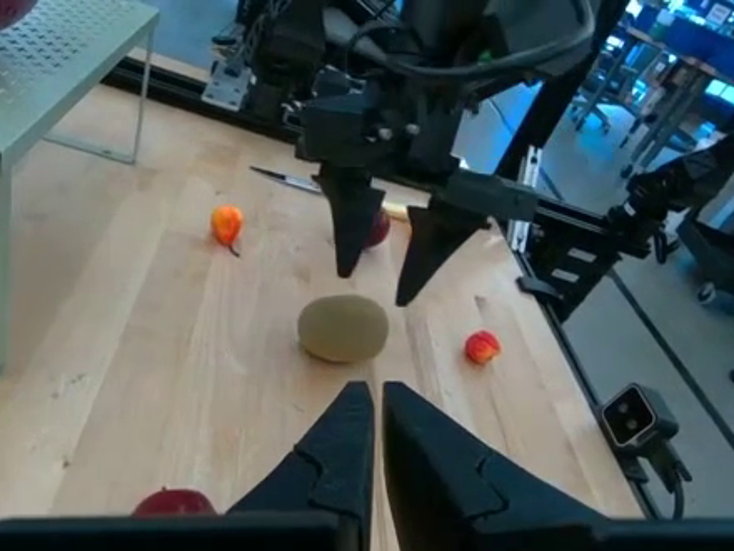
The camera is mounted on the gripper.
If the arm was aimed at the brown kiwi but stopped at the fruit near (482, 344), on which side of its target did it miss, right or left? right
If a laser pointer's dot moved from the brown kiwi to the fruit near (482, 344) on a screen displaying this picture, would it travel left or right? right
